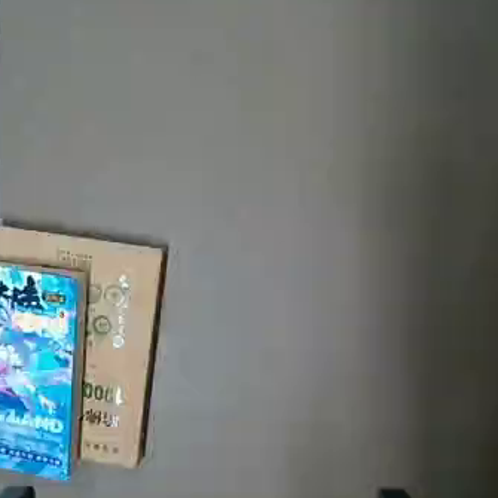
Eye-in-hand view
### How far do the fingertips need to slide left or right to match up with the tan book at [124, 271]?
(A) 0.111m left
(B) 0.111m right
A

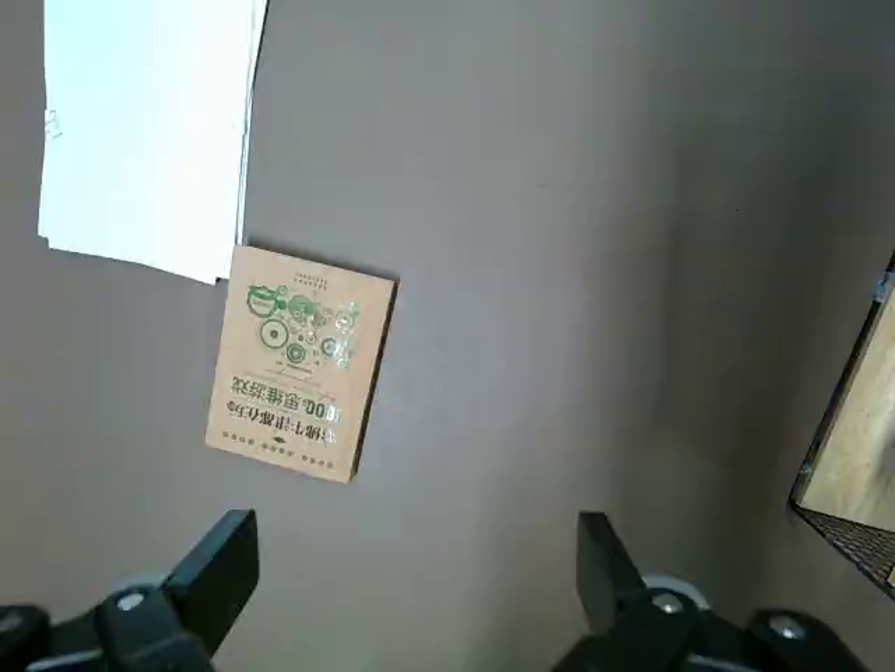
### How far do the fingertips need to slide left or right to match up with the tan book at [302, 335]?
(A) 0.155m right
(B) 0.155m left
B

